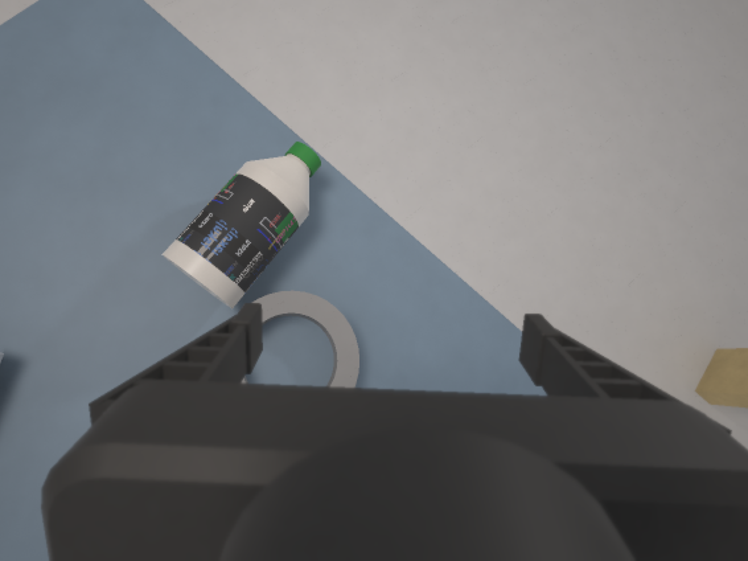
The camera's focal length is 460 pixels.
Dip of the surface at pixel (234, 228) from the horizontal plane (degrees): 4
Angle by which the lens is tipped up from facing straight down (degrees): 15
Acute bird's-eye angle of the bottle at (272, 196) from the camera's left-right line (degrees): 55
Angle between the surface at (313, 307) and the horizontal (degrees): 0
